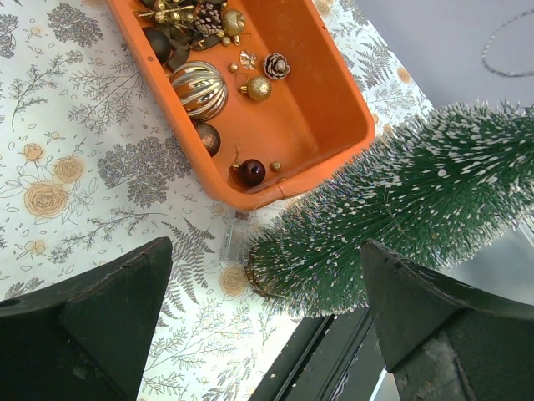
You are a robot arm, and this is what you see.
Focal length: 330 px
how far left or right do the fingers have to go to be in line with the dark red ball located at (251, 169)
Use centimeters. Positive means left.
2.2
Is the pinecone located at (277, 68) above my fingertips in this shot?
yes
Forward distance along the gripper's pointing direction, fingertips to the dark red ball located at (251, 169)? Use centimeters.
24.0
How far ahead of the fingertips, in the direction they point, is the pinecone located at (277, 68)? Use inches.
16.2
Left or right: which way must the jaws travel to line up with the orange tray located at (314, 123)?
right
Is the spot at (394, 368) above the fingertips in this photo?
no
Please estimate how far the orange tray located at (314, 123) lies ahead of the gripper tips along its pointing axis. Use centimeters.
36.7
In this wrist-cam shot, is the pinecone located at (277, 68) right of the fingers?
yes
